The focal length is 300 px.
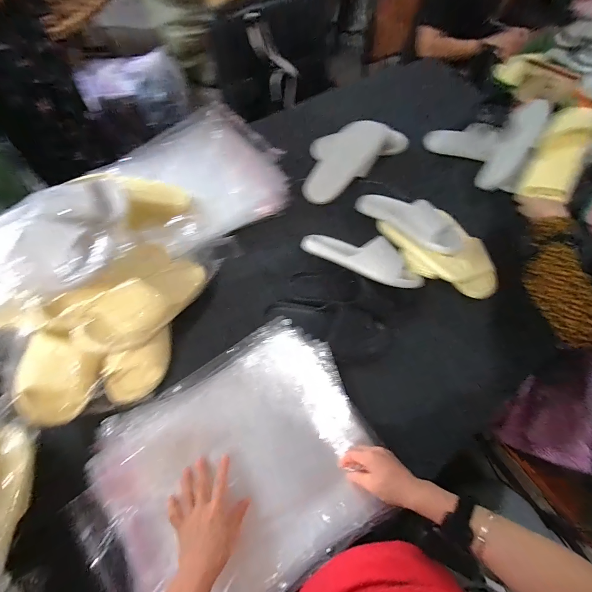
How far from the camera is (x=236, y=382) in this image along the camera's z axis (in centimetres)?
53.9

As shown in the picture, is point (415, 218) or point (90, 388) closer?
point (90, 388)

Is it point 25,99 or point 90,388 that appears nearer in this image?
point 90,388

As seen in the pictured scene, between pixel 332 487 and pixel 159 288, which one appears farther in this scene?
pixel 159 288

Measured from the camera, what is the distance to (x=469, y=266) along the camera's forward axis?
0.654 meters

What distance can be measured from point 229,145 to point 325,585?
883 mm

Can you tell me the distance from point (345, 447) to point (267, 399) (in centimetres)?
15.6

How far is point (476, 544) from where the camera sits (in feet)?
1.190

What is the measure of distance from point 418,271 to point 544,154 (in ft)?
1.679

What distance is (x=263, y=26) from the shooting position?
106.0 centimetres

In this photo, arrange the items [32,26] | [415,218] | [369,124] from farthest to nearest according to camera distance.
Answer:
[32,26]
[369,124]
[415,218]

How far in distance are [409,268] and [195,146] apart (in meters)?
0.621

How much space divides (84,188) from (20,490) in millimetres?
495

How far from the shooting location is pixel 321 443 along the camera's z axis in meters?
0.521

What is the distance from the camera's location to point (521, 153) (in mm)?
814

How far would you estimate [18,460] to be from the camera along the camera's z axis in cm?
46.6

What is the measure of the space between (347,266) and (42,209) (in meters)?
0.552

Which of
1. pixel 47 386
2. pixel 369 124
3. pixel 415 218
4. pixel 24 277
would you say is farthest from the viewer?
pixel 369 124

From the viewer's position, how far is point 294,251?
69.0cm

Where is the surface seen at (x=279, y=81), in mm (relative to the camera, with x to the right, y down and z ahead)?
(-65, -829, 1167)

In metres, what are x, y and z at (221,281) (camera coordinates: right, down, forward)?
(-0.170, -0.034, 0.688)

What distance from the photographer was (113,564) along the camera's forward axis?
0.417 metres

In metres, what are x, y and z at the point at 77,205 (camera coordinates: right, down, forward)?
(-0.383, -0.158, 0.531)
